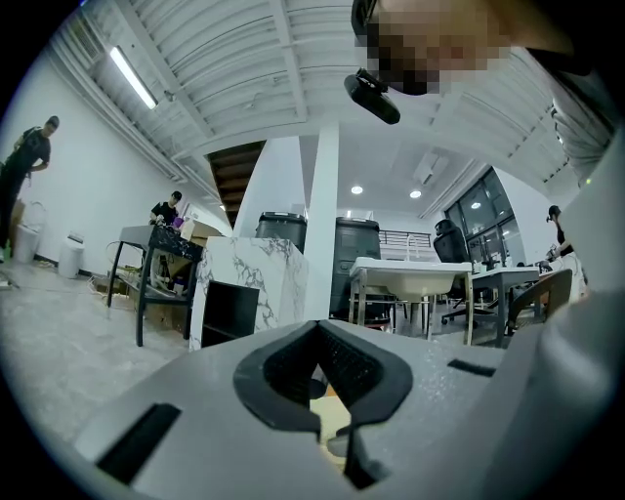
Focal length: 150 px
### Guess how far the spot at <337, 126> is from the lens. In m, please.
1.468 m

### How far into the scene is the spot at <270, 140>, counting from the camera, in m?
1.897 m

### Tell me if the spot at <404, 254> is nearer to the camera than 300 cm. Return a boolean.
False

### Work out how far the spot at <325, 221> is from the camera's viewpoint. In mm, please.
1089 mm

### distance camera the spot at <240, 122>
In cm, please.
178.6 cm

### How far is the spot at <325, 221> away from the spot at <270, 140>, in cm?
180.0 cm

